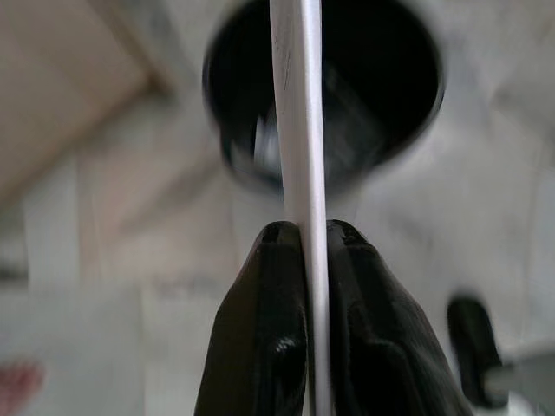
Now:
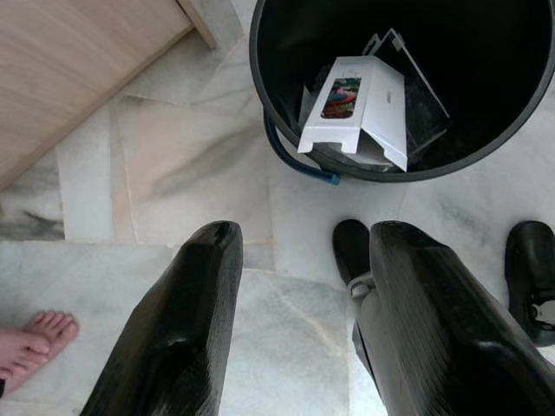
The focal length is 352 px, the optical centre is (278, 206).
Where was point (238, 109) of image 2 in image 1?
[197, 151]
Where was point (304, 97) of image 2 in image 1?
[253, 135]
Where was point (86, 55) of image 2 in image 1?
[55, 109]
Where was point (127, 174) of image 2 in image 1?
[95, 217]
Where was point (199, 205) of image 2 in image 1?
[164, 240]
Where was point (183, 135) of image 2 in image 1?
[147, 178]
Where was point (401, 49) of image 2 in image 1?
[329, 91]
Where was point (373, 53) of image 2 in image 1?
hidden
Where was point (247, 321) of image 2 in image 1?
hidden
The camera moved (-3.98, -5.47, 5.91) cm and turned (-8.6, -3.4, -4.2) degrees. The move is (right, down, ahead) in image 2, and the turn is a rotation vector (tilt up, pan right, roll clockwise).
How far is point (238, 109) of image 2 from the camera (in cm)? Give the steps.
Match in image 1: (197, 151)
Lens distortion: small
Without the rotation = (197, 151) rotated by (8.6, 3.4, 4.2) degrees = (222, 91)
Disparity in y = 91 - 109 = -18 px
Pixels from centre = 91 - 206 = -115 px
Depth = (focal length × move down - pixels from centre × move ahead) / disparity = (352 × (-5.47) - (-115) × 5.91) / (-18) = (-1925.44 - (-679.65)) / (-18) = -1245.79 / (-18) = 69.2 cm
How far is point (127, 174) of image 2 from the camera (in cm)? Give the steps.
Match in image 1: (95, 217)
Lens distortion: small
Without the rotation = (95, 217) rotated by (8.6, 3.4, 4.2) degrees = (121, 152)
Disparity in y = 152 - 174 = -22 px
Pixels from centre = 152 - 206 = -54 px
Depth = (focal length × move down - pixels from centre × move ahead) / disparity = (352 × (-5.47) - (-54) × 5.91) / (-22) = (-1925.44 - (-319.14)) / (-22) = -1606.3 / (-22) = 73.0 cm
